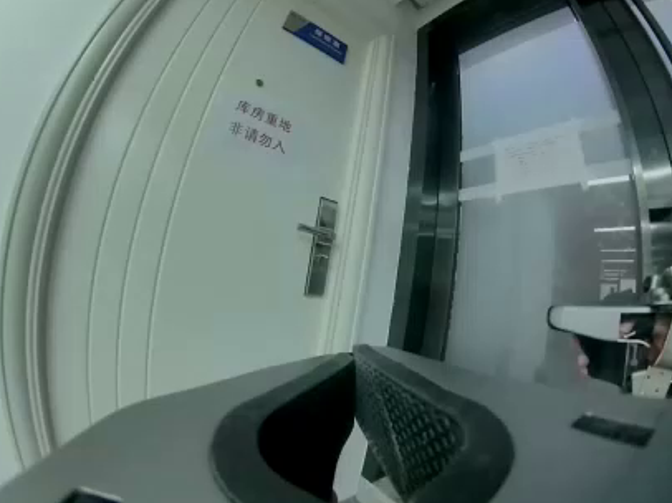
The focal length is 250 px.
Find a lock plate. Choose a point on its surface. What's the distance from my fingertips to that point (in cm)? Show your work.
Where the fingertips would meet: pixel (368, 345), depth ≈ 11.0 cm
Lock plate: pixel (316, 244), depth ≈ 84.3 cm
Ahead = object depth − fingertip depth = 84.3 − 11.0 = 73.3 cm
Right of the fingertips ≈ -12.6 cm
Down from the fingertips ≈ -0.8 cm
Total distance = √(ahead² + right² + down²) = √(73.3² + (-12.6)² + (-0.8)²) = 74.4 cm
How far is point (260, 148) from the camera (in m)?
0.745
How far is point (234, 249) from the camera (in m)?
0.680
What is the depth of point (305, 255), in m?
0.819
